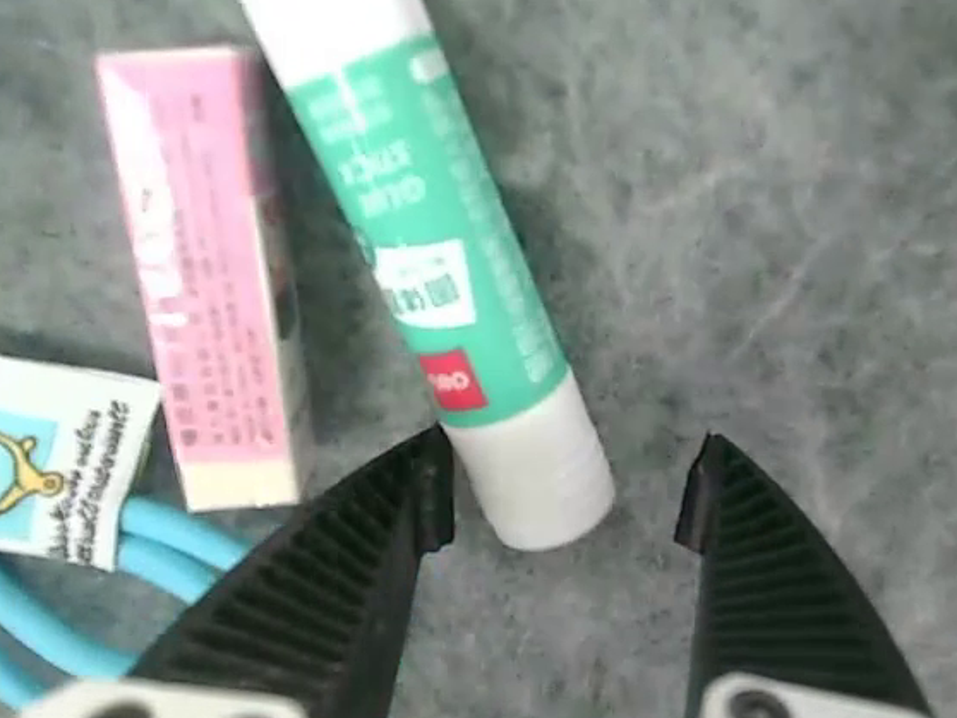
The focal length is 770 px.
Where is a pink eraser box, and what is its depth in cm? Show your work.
Position in the image: (213, 264)
Edge pixels: (176, 50), (246, 508)
Size in the image = sqrt((246 - 176)^2 + (508 - 50)^2) = 463 px
True size ≈ 5.8 cm
Distance from the camera = focal length * true size / size in the image = 770 * 5.8 / 463 = 9.6 cm
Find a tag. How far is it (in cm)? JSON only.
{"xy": [40, 454], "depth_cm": 10.8}
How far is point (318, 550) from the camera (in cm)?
9.6
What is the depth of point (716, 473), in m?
0.114
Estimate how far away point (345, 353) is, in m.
0.116
